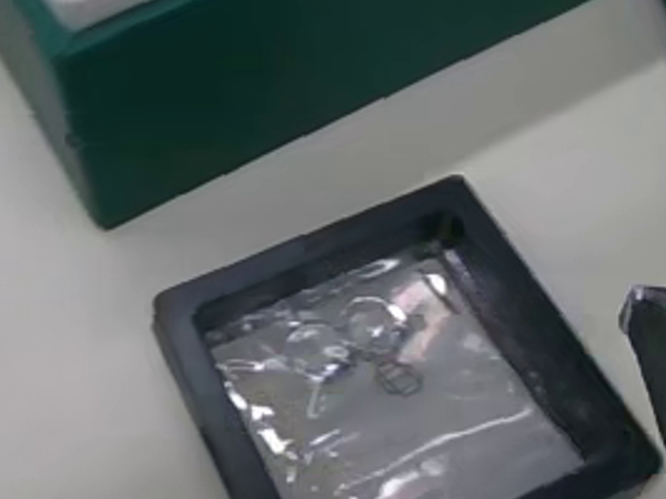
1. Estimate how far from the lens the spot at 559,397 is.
7.3 in
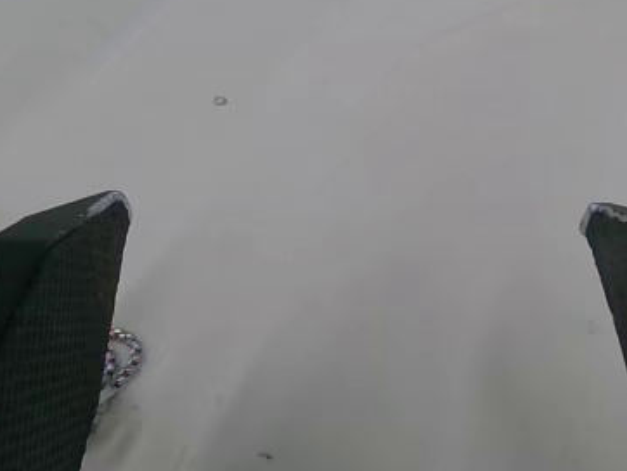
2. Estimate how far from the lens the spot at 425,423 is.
4.9 in
